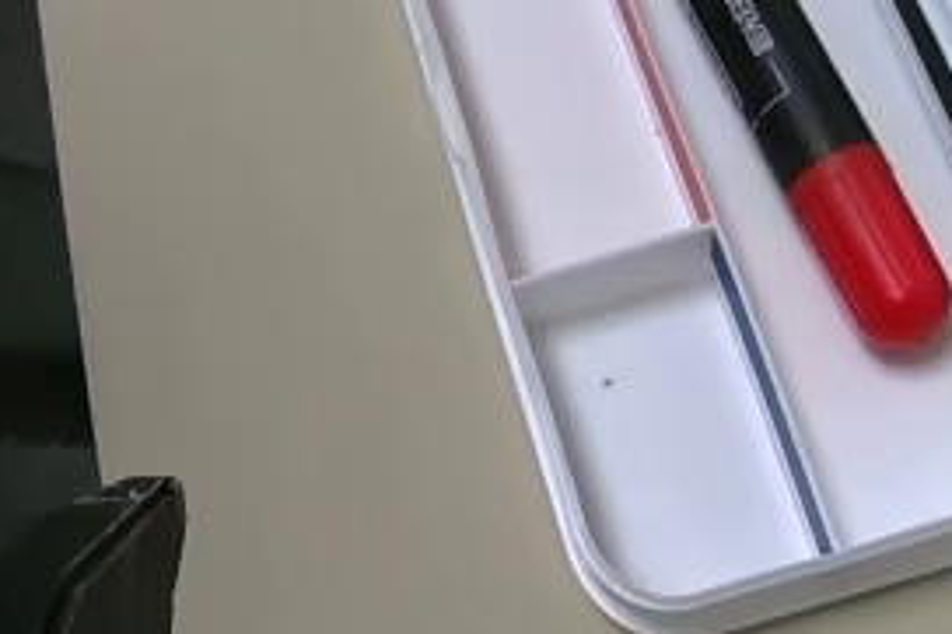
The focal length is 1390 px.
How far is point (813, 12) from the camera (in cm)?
25.2
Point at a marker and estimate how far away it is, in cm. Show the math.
Pixel: (817, 141)
Endpoints: (730, 88), (817, 42)
Size in the image = √((817 - 730)² + (88 - 42)²) = 98 px
True size ≈ 1.6 cm
Depth = focal length · true size / size in the image = 1390 · 1.6 / 98 = 22.7 cm
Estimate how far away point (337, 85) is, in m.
0.265
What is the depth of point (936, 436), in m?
0.221
